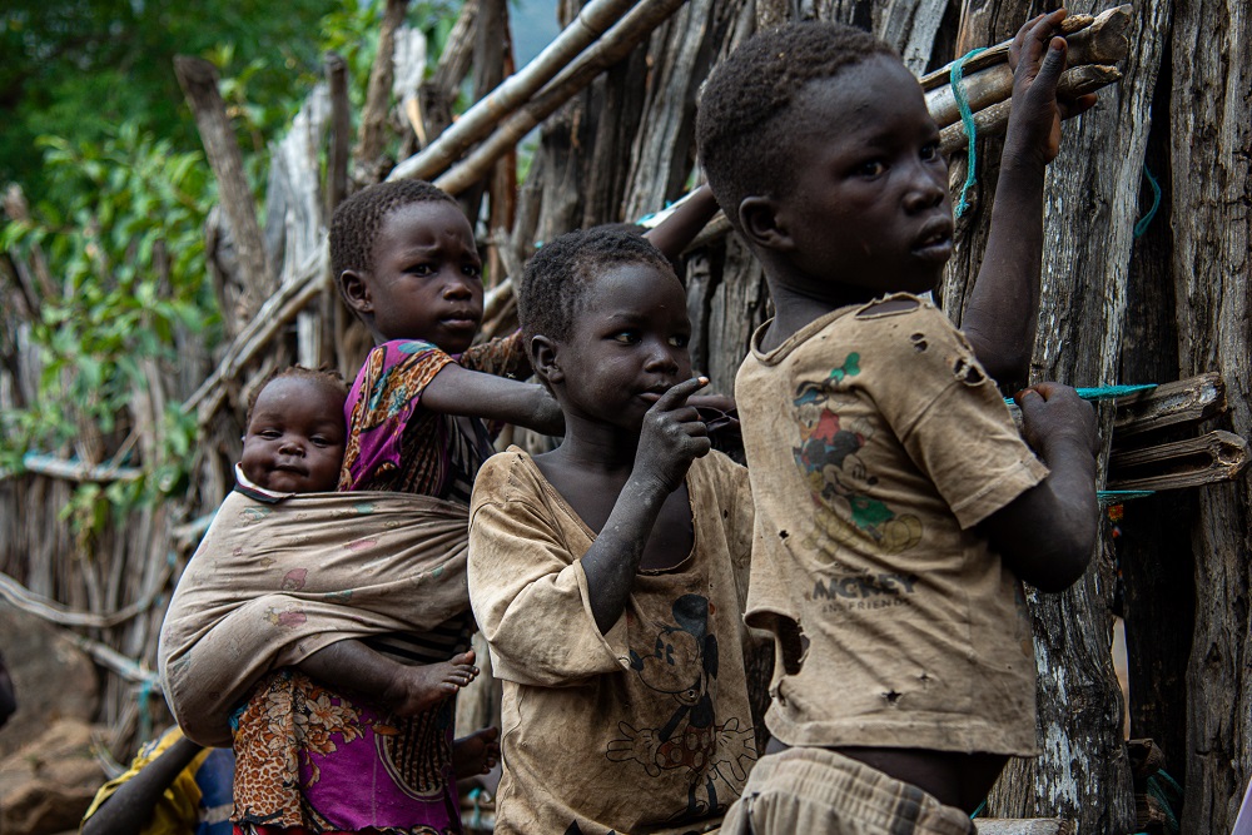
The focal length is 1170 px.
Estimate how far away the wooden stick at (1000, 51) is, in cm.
183.5
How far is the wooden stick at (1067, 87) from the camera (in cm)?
213.3
